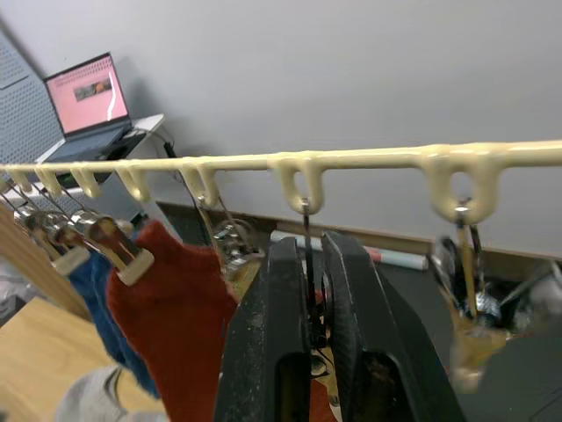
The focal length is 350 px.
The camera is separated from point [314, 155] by 0.102 metres.
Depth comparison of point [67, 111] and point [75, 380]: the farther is point [67, 111].
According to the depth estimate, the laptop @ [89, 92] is 1.183 metres from the camera.
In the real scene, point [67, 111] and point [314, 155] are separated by 1.426 metres, point to point.
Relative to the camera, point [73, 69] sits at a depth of 1.182 metres.
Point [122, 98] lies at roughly 1.146 metres from the camera.
